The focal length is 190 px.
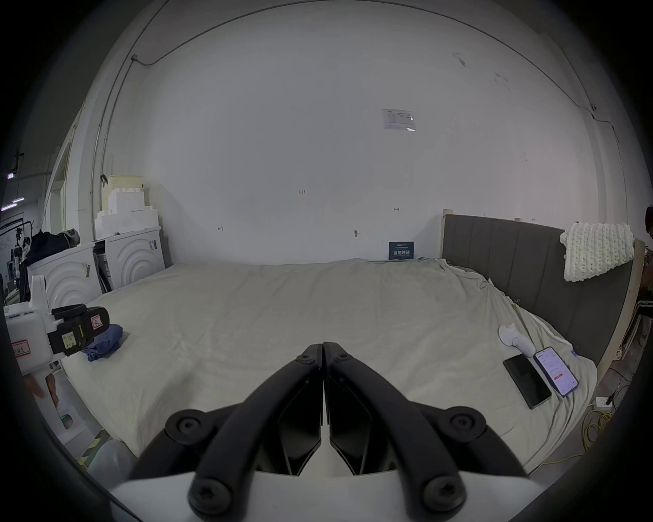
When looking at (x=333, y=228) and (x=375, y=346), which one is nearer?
(x=375, y=346)

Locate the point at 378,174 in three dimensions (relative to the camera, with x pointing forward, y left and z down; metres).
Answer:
(1.134, -0.331, -0.557)

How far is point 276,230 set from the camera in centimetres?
126.8

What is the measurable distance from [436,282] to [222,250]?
4.605 ft

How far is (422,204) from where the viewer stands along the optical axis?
1.155m

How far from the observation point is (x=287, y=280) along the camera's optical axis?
2.974ft

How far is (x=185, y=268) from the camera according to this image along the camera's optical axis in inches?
44.59

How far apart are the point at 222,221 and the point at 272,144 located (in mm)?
655

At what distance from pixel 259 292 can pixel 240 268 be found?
46.6 centimetres

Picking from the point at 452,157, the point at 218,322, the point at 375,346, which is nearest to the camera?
the point at 375,346

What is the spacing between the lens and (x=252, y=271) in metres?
1.073

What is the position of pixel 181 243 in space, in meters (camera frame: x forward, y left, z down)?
(1.348, 1.242, -0.157)

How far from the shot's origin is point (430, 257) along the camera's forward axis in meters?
1.226

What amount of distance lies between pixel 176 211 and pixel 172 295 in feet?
3.229

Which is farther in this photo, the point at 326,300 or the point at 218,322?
the point at 326,300

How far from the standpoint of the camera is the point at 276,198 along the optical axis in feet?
3.989

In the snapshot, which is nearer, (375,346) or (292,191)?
(375,346)

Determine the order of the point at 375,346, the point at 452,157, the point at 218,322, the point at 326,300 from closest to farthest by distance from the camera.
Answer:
the point at 375,346 → the point at 218,322 → the point at 326,300 → the point at 452,157

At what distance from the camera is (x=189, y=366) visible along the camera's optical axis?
0.342 meters

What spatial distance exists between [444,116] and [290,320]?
1.612 metres

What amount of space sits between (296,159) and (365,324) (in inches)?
42.81

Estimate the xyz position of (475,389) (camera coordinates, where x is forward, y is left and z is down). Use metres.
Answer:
(0.252, -0.299, 0.257)

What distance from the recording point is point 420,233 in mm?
1203
